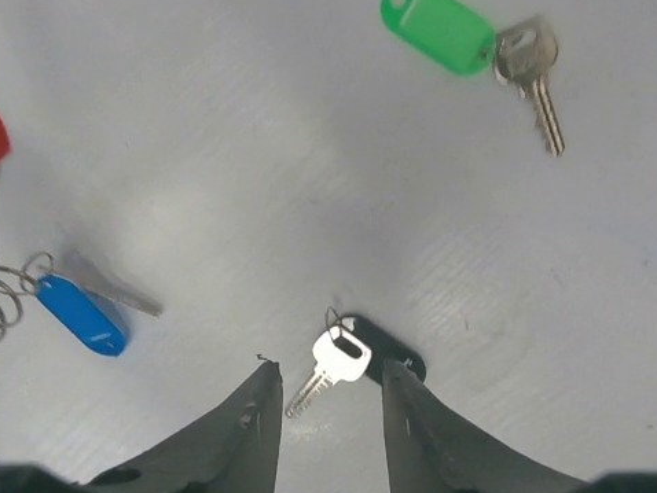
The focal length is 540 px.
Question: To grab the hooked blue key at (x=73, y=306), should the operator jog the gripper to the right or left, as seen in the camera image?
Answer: left

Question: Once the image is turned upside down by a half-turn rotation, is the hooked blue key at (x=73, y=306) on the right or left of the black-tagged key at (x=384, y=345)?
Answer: right

